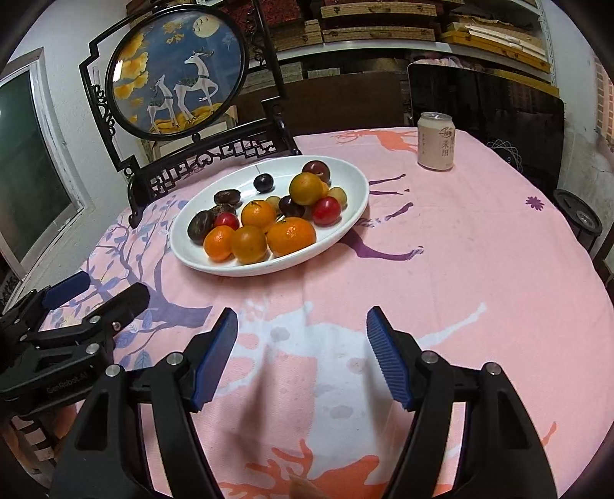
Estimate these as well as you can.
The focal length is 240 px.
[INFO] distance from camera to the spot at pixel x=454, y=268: 19 centimetres
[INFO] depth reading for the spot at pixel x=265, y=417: 13 centimetres
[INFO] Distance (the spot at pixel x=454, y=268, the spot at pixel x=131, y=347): 33 centimetres
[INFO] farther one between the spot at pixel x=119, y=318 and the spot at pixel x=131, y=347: the spot at pixel x=131, y=347
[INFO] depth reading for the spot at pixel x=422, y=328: 16 centimetres
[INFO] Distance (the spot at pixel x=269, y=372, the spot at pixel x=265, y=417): 4 centimetres
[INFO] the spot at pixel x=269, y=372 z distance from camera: 16 centimetres
